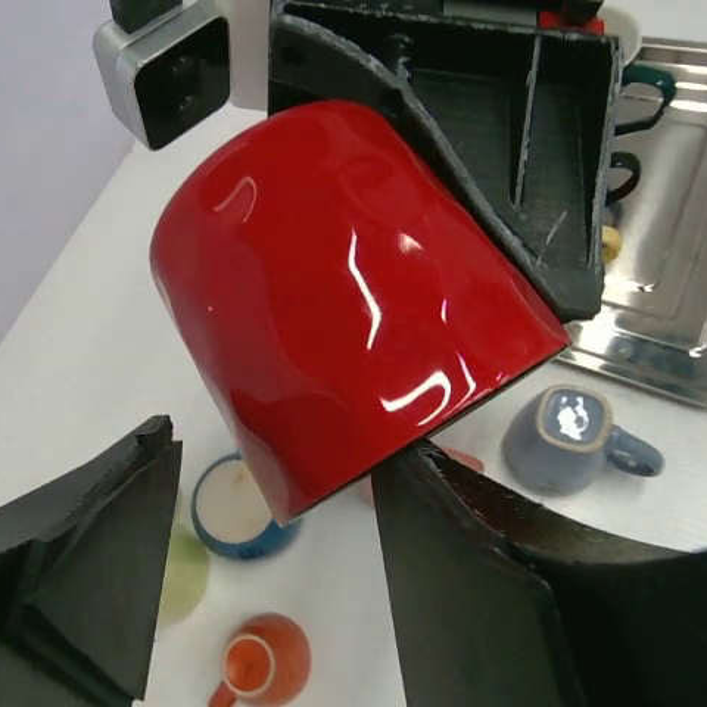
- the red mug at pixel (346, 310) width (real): 7.6 cm
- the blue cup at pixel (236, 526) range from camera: 41.7 cm
